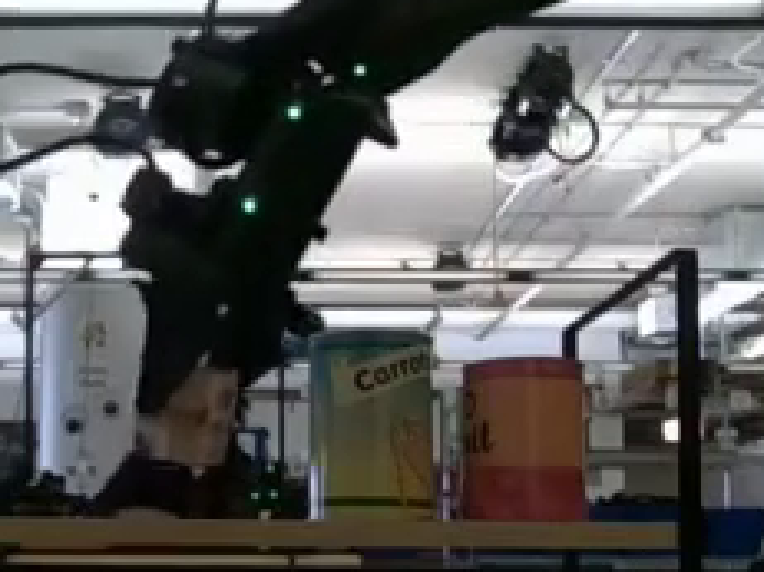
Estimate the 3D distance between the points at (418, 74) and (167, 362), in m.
0.226
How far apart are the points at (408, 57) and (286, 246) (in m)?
0.127
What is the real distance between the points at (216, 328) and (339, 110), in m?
0.143
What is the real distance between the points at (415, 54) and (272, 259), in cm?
14.1
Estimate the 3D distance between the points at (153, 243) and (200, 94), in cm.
13.1
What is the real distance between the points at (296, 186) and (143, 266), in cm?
11.3
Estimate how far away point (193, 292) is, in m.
0.565
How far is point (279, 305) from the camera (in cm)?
70.4
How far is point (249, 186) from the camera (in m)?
0.626
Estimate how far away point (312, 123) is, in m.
0.614
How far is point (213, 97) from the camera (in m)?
0.646
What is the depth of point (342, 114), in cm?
61.3
